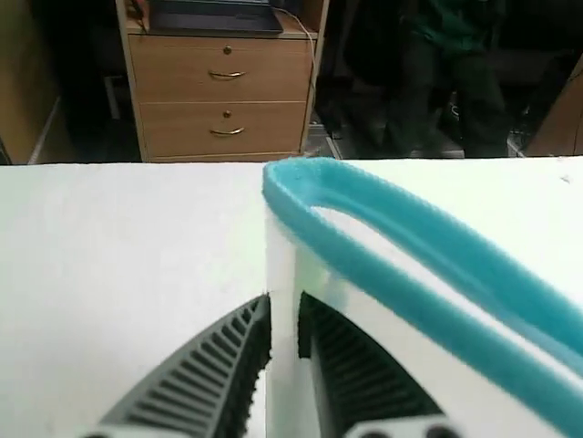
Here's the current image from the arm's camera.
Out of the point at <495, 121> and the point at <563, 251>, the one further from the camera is the point at <495, 121>.
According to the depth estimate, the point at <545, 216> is 16 inches from the camera.
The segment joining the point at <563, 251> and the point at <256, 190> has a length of 11 inches.
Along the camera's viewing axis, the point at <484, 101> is 52 inches out.
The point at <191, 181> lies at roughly 14 inches from the camera.
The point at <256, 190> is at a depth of 15 inches.
